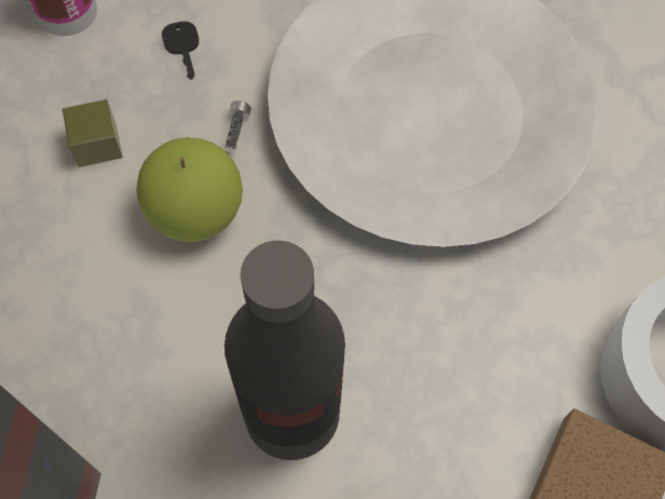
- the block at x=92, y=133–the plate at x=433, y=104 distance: 239 mm
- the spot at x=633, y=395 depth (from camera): 564 mm
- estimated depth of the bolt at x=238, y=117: 672 mm
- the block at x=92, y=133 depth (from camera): 642 mm
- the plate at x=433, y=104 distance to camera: 686 mm
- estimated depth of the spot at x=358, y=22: 705 mm
